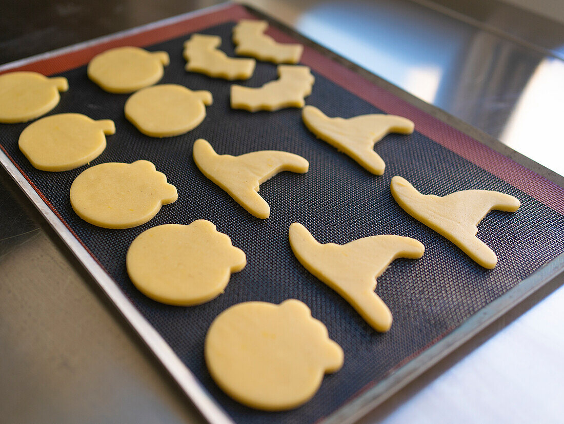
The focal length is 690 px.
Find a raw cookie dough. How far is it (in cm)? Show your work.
Location: (269, 353)
Opposite edges: (204, 348), (342, 361)
Apparent size = sqrt((342 - 204)^2 + (361 - 348)^2) = 139 px
Real size ≈ 7.6 cm
Distance = focal length * real size / apparent size = 690 * 7.6 / 139 = 37.7 cm
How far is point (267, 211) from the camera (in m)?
0.469
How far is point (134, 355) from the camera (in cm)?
39.1
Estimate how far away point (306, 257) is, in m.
0.437
